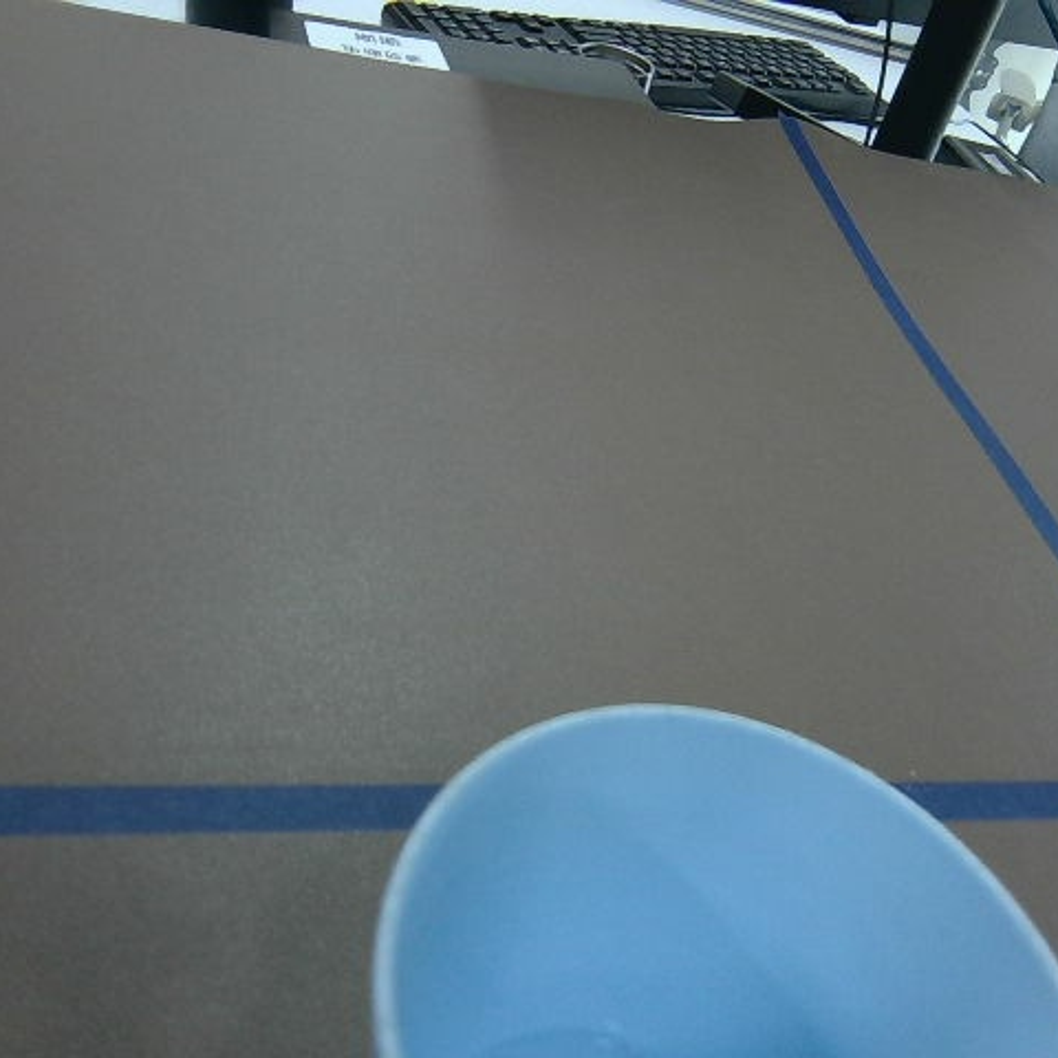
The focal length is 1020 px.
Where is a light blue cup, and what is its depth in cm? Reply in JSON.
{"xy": [640, 880], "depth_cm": 14.3}
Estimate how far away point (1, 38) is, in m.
0.404
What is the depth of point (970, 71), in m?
0.607
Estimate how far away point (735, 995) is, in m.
0.147
